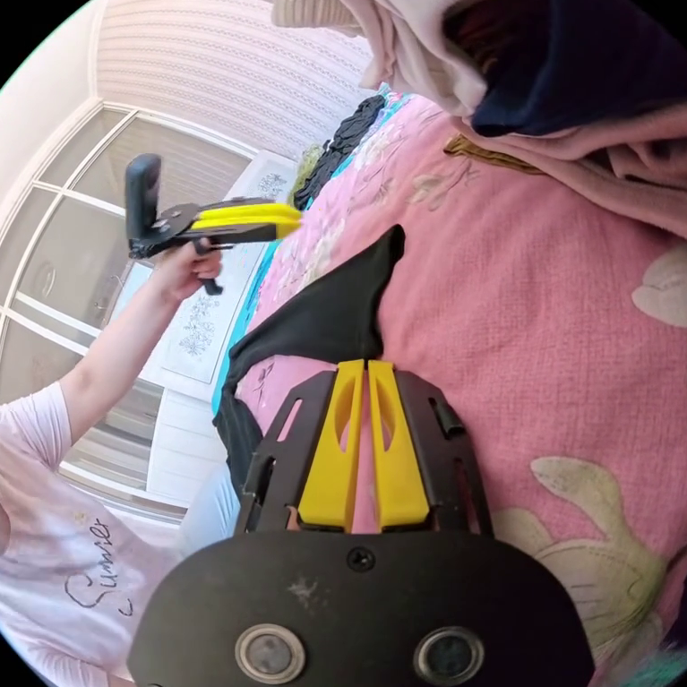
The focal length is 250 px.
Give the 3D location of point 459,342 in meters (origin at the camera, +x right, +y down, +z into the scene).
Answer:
(0.058, -0.001, 0.117)

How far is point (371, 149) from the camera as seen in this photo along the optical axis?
1.331ft

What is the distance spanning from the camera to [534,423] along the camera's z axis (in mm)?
72

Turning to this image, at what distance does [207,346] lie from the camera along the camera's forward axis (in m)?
1.535

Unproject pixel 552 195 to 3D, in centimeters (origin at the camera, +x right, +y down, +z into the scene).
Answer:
(10.8, -8.1, 9.1)

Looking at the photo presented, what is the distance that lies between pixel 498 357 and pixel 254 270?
6.050 ft

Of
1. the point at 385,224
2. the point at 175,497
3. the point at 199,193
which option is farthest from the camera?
the point at 199,193

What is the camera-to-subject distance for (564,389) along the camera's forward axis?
0.218ft

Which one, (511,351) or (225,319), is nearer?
(511,351)

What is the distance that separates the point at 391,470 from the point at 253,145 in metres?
2.640

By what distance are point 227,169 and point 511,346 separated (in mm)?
2621

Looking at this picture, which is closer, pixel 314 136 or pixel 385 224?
pixel 385 224

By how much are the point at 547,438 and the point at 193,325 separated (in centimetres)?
180.0

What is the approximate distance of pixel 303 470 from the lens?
0.068 metres

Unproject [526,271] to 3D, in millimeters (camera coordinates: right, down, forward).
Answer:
(84, -35, 96)

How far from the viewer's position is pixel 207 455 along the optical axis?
1582mm

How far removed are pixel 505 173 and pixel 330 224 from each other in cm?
38.6

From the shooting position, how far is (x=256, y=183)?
1.779 meters

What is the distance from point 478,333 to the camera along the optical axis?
10.9 centimetres

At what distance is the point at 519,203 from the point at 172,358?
71.15 inches

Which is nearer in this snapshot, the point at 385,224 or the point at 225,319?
the point at 385,224

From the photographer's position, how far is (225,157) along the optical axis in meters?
1.847

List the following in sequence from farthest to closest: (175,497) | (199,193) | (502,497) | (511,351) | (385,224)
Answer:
(199,193), (175,497), (385,224), (511,351), (502,497)
